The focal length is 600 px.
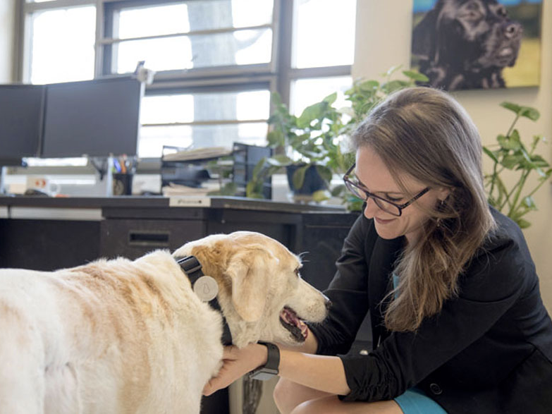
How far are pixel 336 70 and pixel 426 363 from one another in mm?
2487

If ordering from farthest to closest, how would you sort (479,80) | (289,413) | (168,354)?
1. (479,80)
2. (289,413)
3. (168,354)

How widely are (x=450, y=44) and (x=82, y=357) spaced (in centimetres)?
237

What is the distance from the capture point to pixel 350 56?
354 cm

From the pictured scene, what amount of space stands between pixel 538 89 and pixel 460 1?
541mm

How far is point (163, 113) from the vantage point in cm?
406

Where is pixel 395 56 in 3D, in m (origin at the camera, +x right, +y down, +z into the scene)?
(0.59, -0.75, 2.98)

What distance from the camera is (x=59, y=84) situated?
10.3ft

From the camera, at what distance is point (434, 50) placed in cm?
283

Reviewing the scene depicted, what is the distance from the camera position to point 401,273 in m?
1.49

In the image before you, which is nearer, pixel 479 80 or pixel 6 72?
pixel 479 80

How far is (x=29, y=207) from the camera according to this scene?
8.24 ft

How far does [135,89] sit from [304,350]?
1830 millimetres

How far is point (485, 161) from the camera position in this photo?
274 centimetres

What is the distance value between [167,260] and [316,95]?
2.57 metres

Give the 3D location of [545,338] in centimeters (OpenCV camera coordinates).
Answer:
(61, 30, 135)

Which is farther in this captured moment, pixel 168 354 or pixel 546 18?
pixel 546 18

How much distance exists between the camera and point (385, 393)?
4.47 ft

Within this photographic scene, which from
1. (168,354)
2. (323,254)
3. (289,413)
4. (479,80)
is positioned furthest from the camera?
(479,80)

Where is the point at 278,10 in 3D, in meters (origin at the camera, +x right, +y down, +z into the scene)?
(0.01, -1.21, 3.66)

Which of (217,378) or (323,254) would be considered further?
(323,254)

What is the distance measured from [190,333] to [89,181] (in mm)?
3051

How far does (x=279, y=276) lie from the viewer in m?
1.37
